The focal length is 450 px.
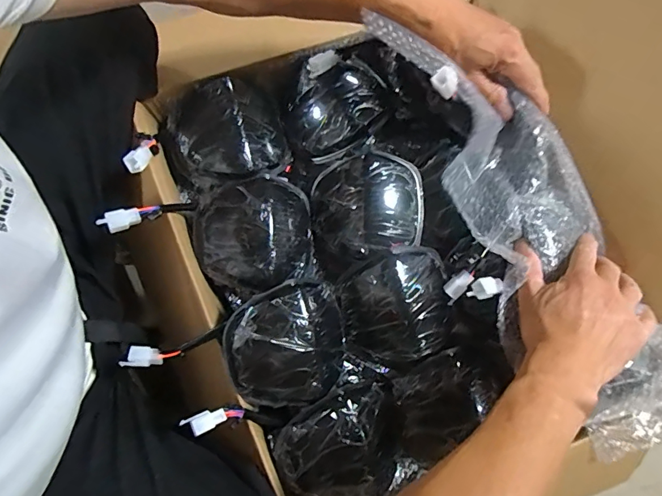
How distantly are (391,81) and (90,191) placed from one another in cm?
37.2

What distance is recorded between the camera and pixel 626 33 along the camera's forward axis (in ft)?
1.516

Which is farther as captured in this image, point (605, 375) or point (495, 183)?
point (495, 183)

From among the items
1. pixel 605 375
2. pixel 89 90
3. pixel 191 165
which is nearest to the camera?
pixel 605 375

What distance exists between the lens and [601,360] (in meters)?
0.380

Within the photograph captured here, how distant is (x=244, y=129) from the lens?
0.507 metres

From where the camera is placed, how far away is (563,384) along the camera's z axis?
358 millimetres

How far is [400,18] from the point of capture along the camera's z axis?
408mm

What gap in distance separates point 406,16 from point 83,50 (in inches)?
11.78

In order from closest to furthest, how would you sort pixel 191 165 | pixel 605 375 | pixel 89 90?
pixel 605 375
pixel 89 90
pixel 191 165

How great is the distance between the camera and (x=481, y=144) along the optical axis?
443 millimetres

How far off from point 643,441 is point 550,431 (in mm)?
217

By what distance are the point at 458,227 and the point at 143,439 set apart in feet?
1.319

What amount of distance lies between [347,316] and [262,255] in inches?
4.55

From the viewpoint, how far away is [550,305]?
410 mm

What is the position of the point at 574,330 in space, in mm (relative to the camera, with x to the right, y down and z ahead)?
(208, 70, 388)

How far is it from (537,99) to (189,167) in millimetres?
376

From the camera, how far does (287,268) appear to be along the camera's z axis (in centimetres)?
48.7

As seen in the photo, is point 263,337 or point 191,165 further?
point 191,165

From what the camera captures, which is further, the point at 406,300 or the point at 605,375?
the point at 406,300

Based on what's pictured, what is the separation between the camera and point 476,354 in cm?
49.7

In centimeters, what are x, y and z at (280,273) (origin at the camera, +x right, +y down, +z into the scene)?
(-5.4, 2.7, 48.0)

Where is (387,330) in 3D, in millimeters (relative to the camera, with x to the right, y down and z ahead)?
(60, 88, 485)
